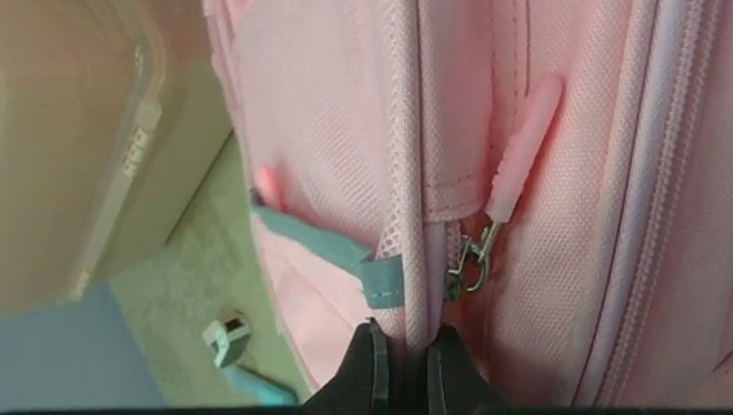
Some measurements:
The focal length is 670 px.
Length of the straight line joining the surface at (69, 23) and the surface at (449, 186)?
32.3 centimeters

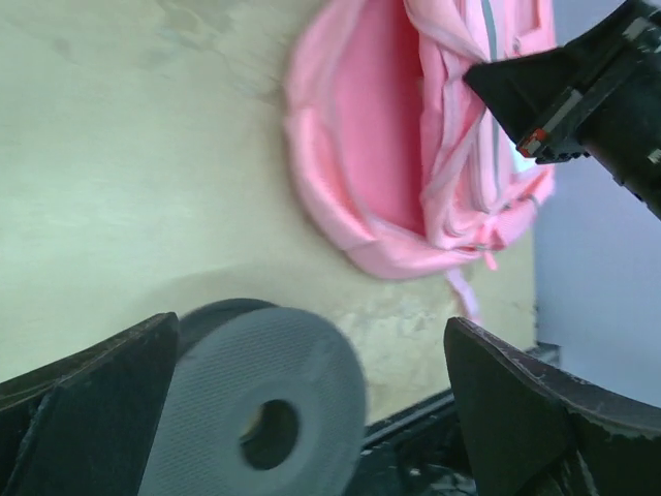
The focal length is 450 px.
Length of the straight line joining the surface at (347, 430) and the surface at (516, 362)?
32.2 centimeters

